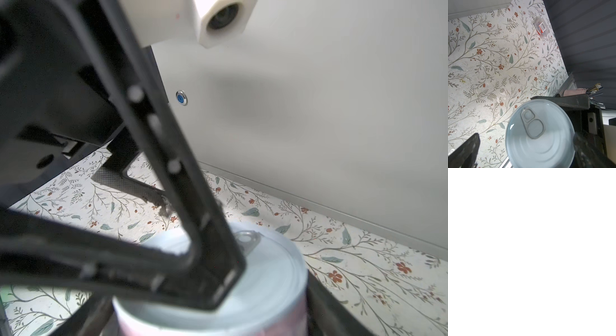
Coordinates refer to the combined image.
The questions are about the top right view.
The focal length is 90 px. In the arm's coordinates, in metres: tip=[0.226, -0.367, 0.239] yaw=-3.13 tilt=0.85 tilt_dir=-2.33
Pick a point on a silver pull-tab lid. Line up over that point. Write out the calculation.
Silver pull-tab lid: at (538, 135)
Spot straight below the gripper: (522, 137)
Gap right in the picture ≈ 0.016 m
Gap up in the picture ≈ 0.000 m
Picture right, in the arm's axes = (cos(yaw), sin(yaw)) = (cos(-3.13), sin(-3.13)) = (-1.000, -0.012)
Picture up, in the arm's axes = (-sin(yaw), cos(yaw)) = (0.012, -1.000)
Move = gap right × picture right + gap up × picture up = 0.016 × (-1.000, -0.012) + 0.000 × (0.012, -1.000) = (-0.016, 0.000) m
Goal = tip + move = (0.226, -0.367) + (-0.016, 0.000) = (0.210, -0.367) m
Length of the move = √((-0.016)² + 0.000²) = 0.016 m
Lined up to begin with (within 0.02 m)? 0.016 < 0.02, so yes
